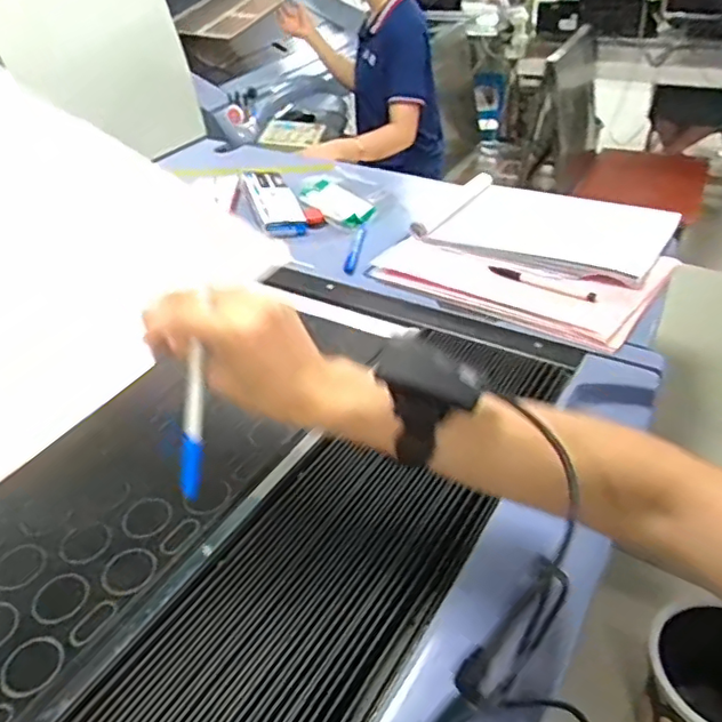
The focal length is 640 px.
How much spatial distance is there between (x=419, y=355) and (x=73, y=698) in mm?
330

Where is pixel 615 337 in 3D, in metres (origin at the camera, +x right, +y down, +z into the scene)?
(0.298, -0.027, 0.747)

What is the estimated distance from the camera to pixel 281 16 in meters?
2.205

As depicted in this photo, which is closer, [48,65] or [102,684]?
[102,684]

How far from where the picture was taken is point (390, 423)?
1.413 feet

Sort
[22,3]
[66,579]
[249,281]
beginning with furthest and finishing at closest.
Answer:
[22,3] > [249,281] > [66,579]

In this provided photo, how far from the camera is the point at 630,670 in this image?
128.1 cm

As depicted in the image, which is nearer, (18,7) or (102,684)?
(102,684)

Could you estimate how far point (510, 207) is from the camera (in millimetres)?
1077

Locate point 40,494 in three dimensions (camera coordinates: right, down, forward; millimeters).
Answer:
(-296, 123, 588)

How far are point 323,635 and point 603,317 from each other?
0.492 m

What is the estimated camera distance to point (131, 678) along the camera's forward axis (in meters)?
0.447

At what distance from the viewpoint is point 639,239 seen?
99.0cm

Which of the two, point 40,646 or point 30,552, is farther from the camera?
point 30,552

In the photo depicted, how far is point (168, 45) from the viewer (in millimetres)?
1215

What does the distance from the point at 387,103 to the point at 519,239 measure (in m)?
0.996

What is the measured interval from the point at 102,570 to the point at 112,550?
0.066ft

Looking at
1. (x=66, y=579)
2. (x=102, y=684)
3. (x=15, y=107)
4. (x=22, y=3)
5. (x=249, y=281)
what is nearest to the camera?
(x=102, y=684)

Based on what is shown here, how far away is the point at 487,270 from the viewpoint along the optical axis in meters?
0.809

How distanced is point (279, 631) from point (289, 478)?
0.114 metres

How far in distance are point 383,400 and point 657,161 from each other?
238.5cm

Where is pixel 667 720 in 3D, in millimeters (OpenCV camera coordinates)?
(537, 629, 1116)

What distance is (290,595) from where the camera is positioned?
1.576 ft
